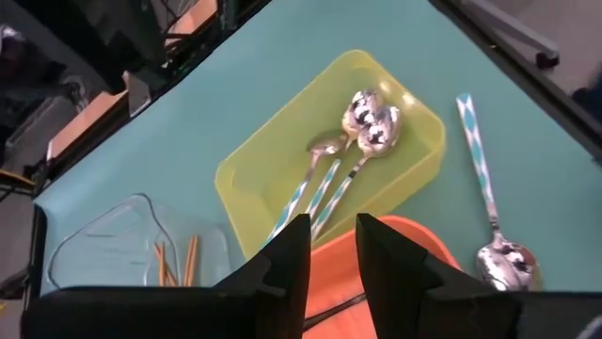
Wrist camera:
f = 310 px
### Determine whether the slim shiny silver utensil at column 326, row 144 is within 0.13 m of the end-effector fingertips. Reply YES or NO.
NO

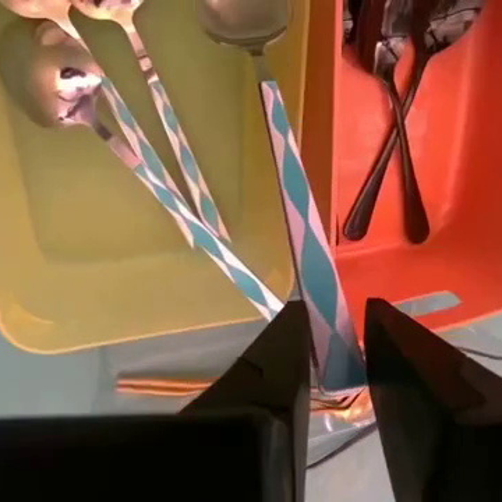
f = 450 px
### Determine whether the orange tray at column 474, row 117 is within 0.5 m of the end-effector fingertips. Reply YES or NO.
YES

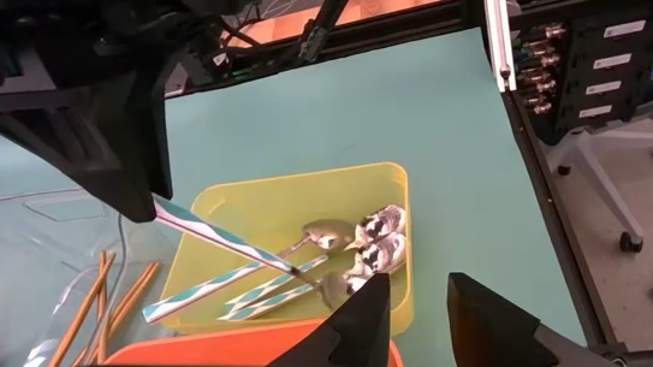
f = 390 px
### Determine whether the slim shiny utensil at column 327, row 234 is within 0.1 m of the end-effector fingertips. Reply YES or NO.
NO

